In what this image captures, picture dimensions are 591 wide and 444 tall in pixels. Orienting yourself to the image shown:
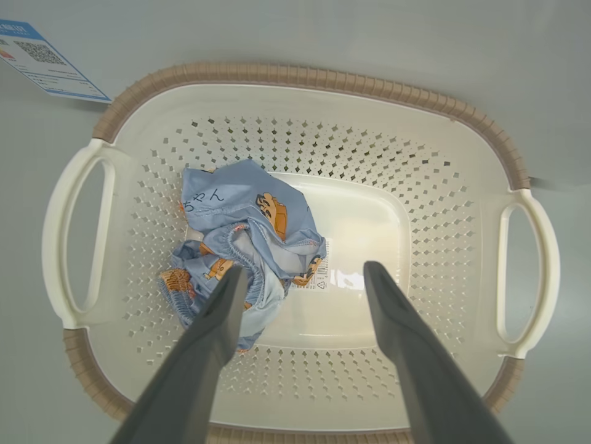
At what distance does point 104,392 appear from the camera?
0.174m

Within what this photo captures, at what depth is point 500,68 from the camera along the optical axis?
0.162m

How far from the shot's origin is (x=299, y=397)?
220 mm

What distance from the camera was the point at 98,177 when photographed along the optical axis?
0.245m

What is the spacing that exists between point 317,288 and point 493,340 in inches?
6.15

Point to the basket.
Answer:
[305,75]

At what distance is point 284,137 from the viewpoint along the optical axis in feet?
0.810

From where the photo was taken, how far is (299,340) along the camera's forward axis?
0.964ft

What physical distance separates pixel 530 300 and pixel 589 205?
15.9 centimetres

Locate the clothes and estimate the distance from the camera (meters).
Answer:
(250, 216), 0.250 meters

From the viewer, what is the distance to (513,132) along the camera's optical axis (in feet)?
0.784

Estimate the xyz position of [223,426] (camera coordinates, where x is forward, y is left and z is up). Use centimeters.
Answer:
(18.7, 4.4, -12.6)

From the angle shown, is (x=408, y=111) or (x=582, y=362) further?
(x=582, y=362)

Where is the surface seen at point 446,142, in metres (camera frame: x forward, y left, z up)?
(0.197, -0.100, 0.052)

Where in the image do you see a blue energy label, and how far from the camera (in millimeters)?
[24, 55], 207 millimeters

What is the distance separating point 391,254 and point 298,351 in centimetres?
12.9

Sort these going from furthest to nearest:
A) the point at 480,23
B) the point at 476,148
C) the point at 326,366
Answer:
the point at 326,366 > the point at 476,148 > the point at 480,23

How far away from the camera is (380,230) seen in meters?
0.306

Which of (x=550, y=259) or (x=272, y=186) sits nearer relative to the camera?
(x=550, y=259)

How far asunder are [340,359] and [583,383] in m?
0.335
